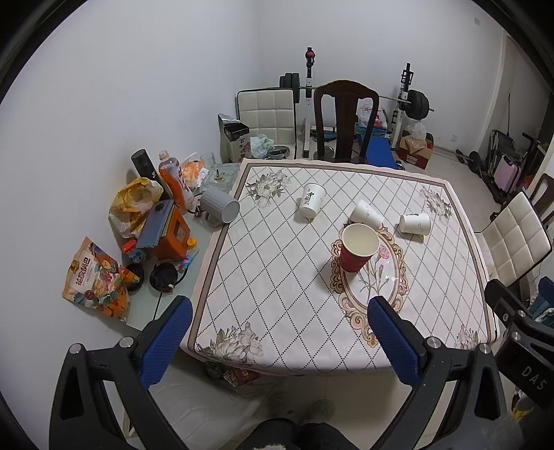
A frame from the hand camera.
Guess how far the red paper cup seen at [357, 248] is from the lens. (in cm) Just the number. 44.9
Depth reading at the grey mug seen at [222, 208]? (in cm) Just the number. 59.0
What's the distance from my viewpoint to the spot at [397, 224]? (in cm) Just the number. 60.3
